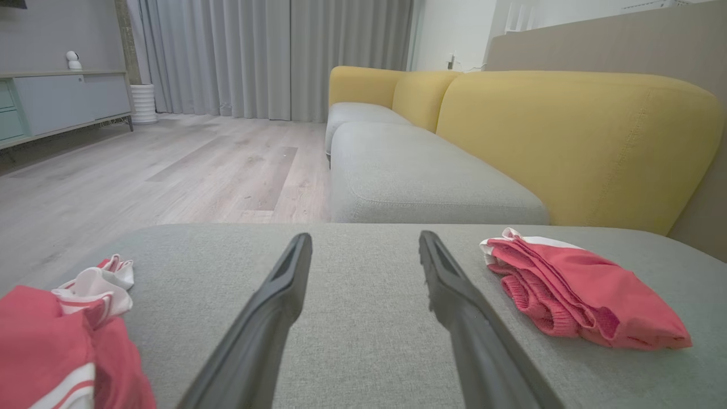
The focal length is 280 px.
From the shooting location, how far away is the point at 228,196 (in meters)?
1.377

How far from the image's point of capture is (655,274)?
38.6cm

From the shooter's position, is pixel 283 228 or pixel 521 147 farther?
pixel 521 147

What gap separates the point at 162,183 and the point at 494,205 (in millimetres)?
1597

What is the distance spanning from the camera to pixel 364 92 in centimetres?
273.5

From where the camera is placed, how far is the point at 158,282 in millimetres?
301

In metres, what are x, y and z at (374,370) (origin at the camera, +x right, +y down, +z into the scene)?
(0.009, 0.126, 0.225)

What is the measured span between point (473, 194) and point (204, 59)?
372.9 centimetres

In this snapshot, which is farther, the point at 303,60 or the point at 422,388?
the point at 303,60

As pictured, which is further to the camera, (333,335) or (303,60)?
(303,60)

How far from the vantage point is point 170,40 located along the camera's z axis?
306.4cm

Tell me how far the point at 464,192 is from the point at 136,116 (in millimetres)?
3266

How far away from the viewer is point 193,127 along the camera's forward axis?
2741 millimetres

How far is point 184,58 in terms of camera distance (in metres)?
3.166

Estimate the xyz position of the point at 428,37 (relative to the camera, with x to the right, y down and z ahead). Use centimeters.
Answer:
(64.4, -176.5, 269.2)

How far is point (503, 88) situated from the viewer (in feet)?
3.494

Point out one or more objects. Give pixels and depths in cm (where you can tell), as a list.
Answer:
- grey sofa seat (409, 176): 75.6 cm
- pale wood floor (170, 170): 163.0 cm
- low sideboard (57, 103): 164.5 cm
- wall (45, 34)
- yellow backrest (568, 142): 73.7 cm

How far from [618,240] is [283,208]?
46.76 inches
